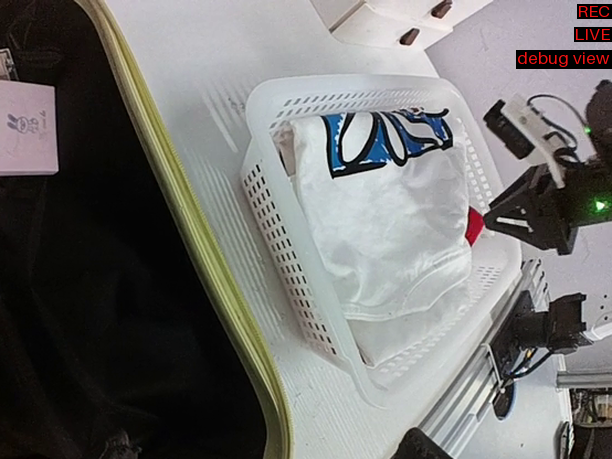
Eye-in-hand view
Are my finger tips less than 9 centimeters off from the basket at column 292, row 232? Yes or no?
no
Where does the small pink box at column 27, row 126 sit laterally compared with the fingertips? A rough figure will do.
left by 18 centimeters
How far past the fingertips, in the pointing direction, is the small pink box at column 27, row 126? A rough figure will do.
18 centimeters
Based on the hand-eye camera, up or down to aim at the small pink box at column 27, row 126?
up
